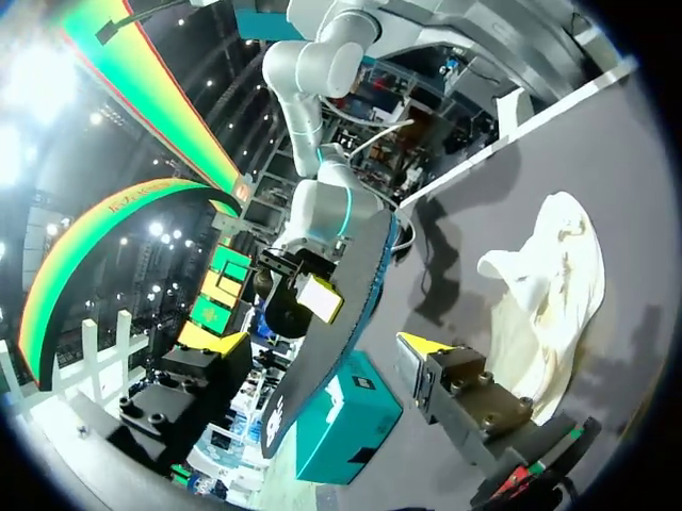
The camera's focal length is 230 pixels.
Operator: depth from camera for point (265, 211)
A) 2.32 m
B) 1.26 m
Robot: A
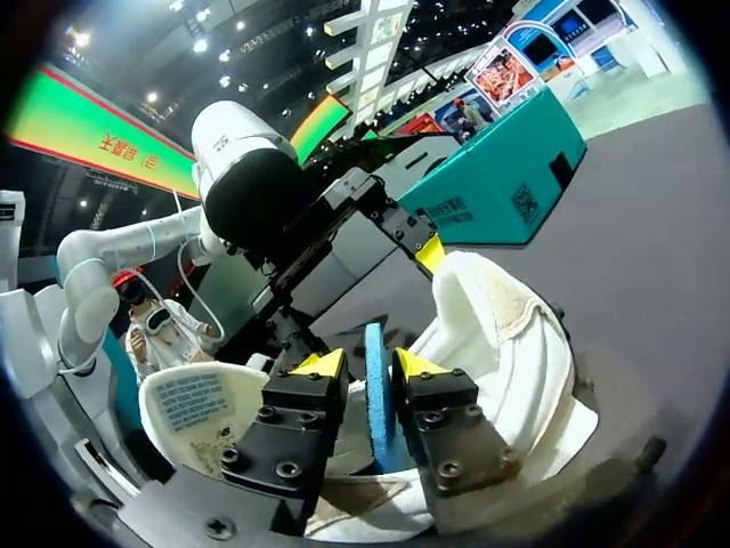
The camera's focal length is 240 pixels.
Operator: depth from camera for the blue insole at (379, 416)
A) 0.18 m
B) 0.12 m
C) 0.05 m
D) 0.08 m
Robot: D
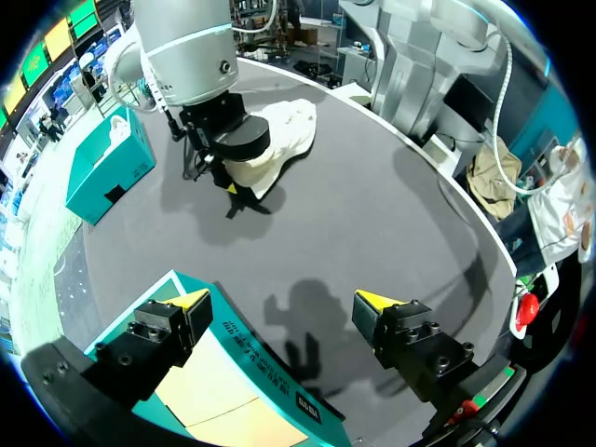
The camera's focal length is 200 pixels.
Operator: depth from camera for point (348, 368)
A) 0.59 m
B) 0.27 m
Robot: B
